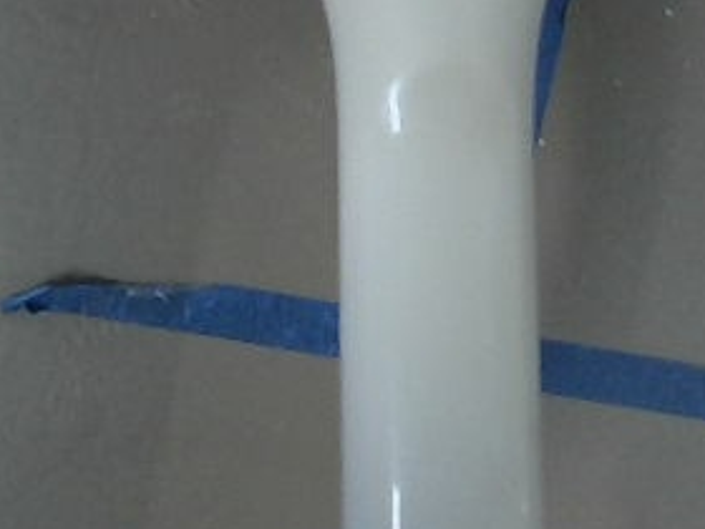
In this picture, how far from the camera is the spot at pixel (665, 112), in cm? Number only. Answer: 19.1
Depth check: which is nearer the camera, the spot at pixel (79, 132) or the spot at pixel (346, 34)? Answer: spot at pixel (346, 34)
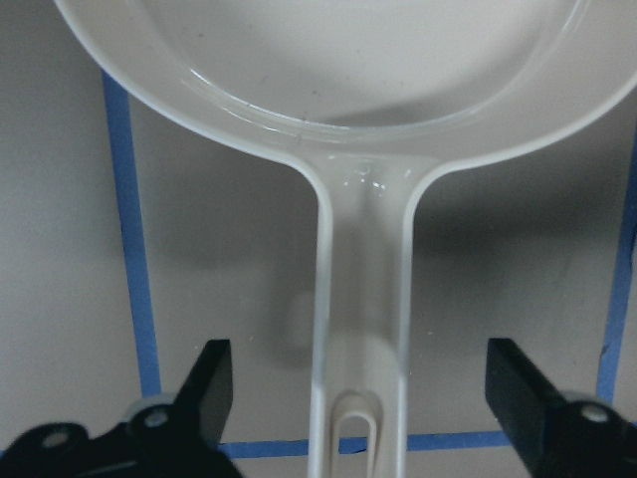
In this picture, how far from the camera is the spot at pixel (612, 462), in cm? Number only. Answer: 7.7
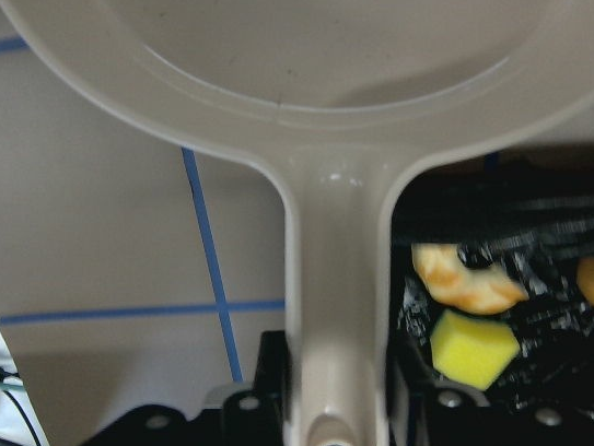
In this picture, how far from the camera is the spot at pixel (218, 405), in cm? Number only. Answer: 10.8
